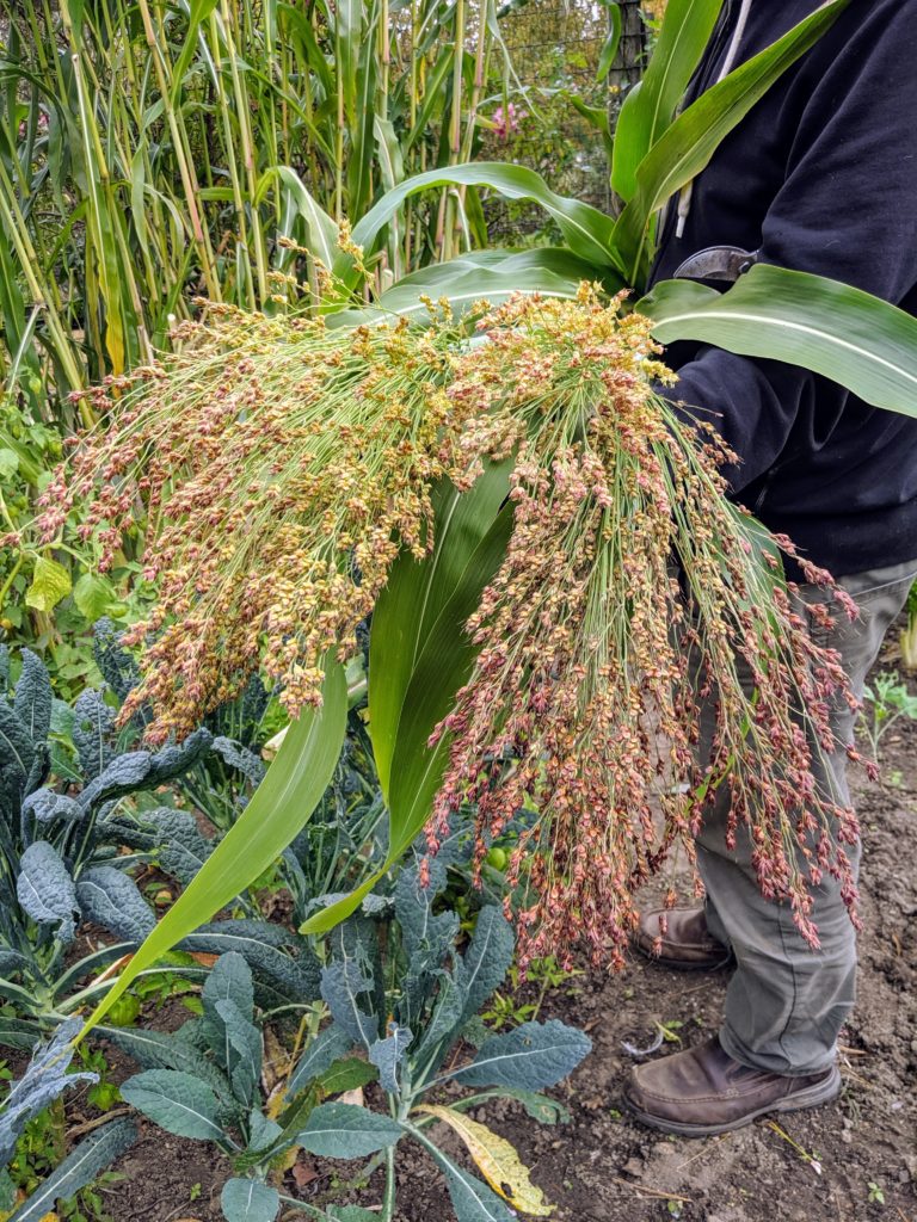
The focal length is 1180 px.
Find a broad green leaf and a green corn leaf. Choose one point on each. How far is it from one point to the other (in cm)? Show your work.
Broad green leaf: at (253, 829), depth ~ 99.1 cm
Green corn leaf: at (422, 677), depth ~ 105.7 cm
Difference in the image plane ~ 18.7 cm
Depth difference = 105.7 - 99.1 = 6.6 cm
Total distance = sqrt(difference in the image plane**2 + depth difference**2) = sqrt(18.7**2 + 6.6**2) = 19.8 cm
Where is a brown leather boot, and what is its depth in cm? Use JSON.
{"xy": [717, 1092], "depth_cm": 165.0}
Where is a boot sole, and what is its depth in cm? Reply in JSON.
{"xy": [714, 1129], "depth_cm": 163.6}
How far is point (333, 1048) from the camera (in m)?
1.36
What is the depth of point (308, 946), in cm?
145.9
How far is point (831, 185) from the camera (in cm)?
110.8
